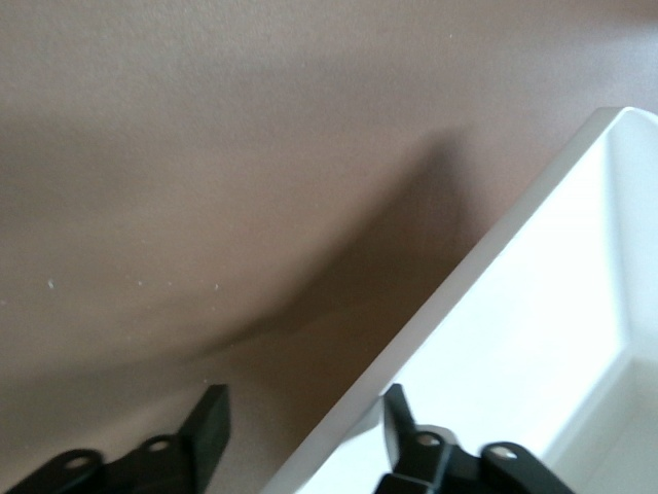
Give me the range from the camera to point (302, 136). Answer in a sentence.
=> It's 188 mm away.
How distant is point (270, 426) from point (302, 136)? Tell me briefly.
=> 172 mm or so.
camera-to-point (270, 426) minus camera-to-point (540, 286)? Answer in a sentence.
=> The gap is 34 mm.
For this image, determine the depth of point (499, 116). Tell me briefly.
=> Close to 259 mm.
